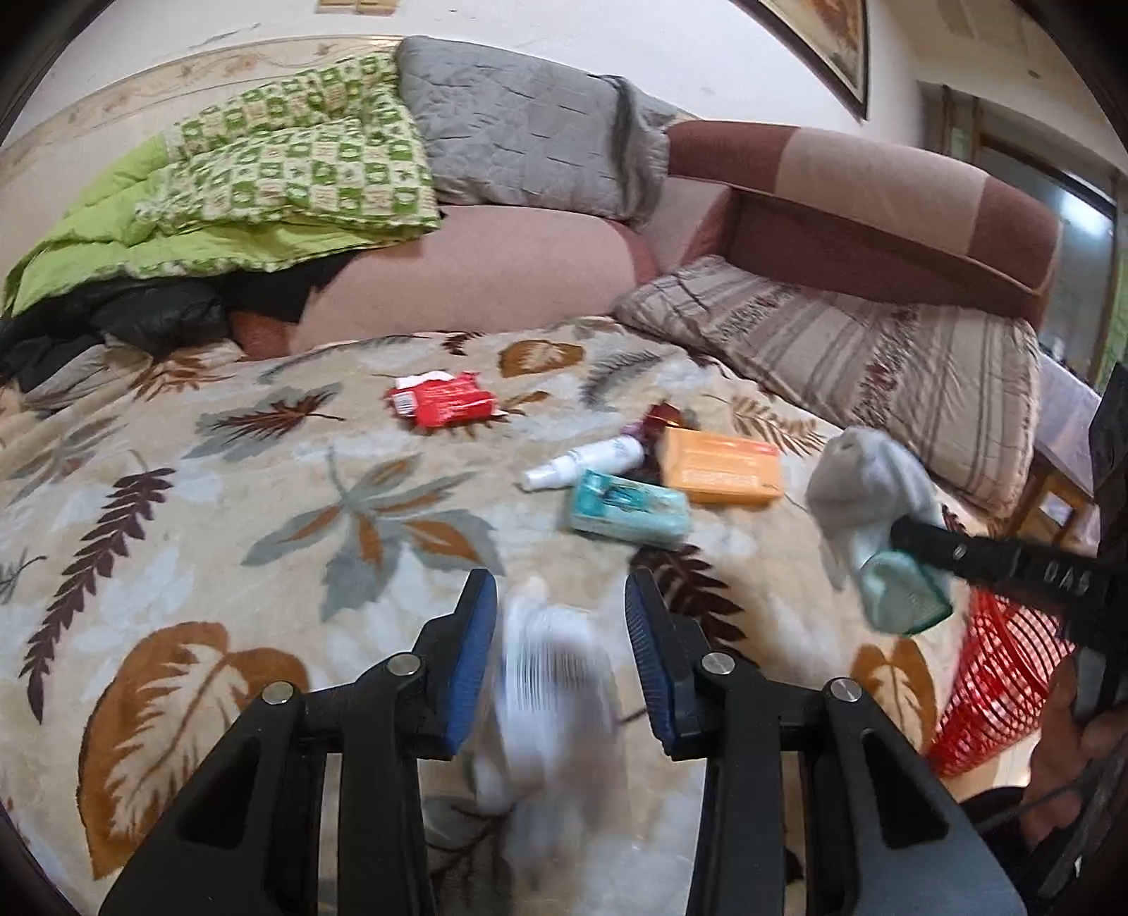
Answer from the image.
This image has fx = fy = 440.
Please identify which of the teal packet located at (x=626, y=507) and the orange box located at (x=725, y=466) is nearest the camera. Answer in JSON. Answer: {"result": "teal packet"}
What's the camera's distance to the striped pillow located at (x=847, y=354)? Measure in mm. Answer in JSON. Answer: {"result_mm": 549}
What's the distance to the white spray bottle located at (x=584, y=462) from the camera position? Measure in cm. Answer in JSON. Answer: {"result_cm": 31.7}
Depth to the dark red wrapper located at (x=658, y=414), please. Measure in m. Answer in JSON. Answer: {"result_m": 0.337}
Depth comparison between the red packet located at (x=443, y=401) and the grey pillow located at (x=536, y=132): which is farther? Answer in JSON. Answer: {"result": "grey pillow"}
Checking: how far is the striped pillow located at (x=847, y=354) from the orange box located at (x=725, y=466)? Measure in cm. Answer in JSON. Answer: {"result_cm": 43.1}
